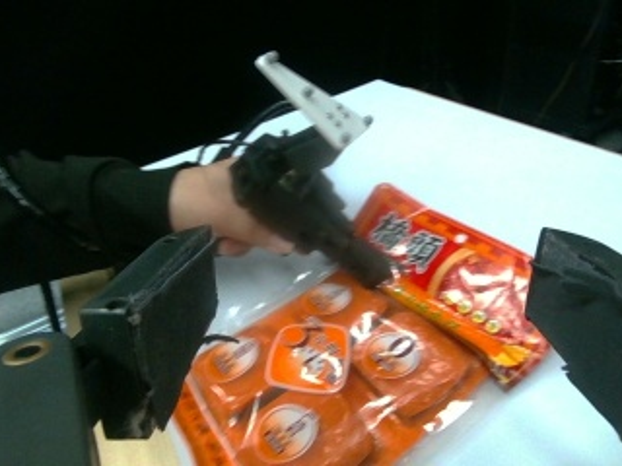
Input: Which one is less deep in the scene, the spot at (160, 144) or the spot at (395, 37)?
Output: the spot at (160, 144)
Input: Which one is less deep in the scene, the spot at (535, 115) or the spot at (144, 220)?
Output: the spot at (144, 220)
Input: Which one is less deep in the scene, the spot at (360, 37) or the spot at (409, 332)?
Output: the spot at (409, 332)
Input: Depth reading at the spot at (455, 185)? No need to be exact.
Output: approximately 0.4 m
